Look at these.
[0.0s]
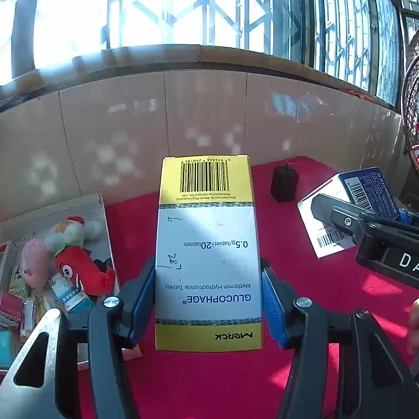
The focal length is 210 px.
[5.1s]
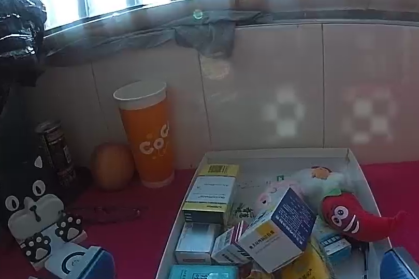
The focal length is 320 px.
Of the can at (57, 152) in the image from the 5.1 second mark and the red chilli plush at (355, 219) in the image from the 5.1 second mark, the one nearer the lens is the red chilli plush.
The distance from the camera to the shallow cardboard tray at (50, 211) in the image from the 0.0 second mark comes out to 332 mm.
